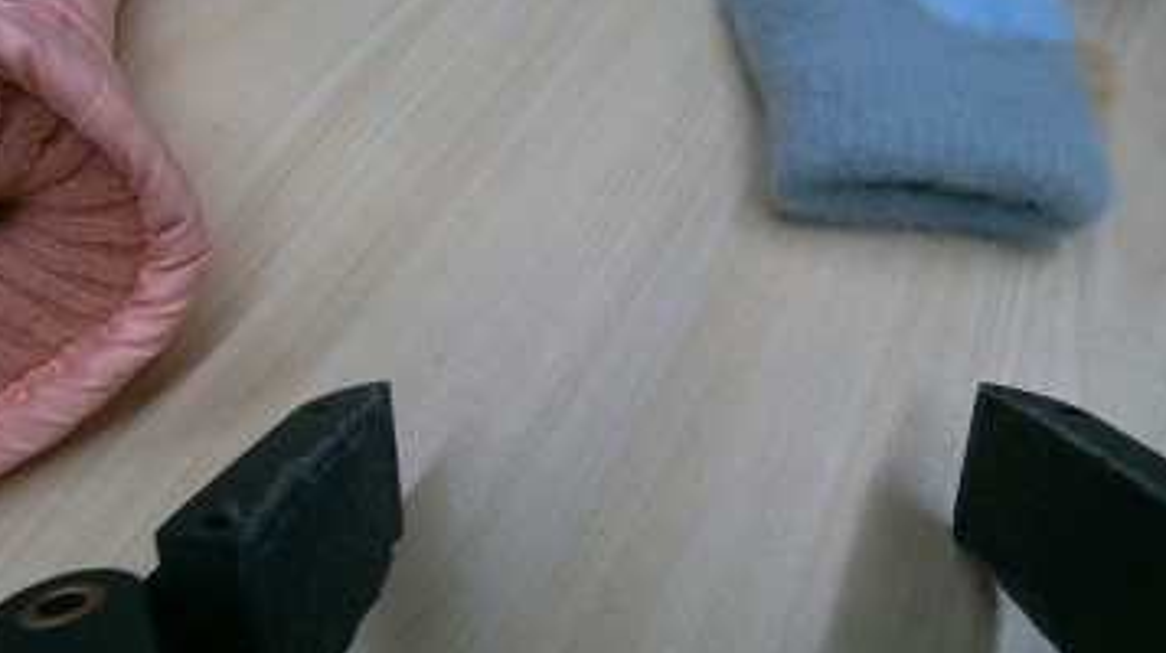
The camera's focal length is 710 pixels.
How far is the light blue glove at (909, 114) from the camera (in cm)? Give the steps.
Actual span ≈ 5.8 cm
Opposite edges: (769, 114), (1089, 114)
Apparent span = 1089 − 769 = 320 px
Depth = focal length × actual span / apparent span = 710 × 5.8 / 320 = 12.9 cm
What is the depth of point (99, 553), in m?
0.102
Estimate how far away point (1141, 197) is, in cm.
13.4
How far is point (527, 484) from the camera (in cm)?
10.8
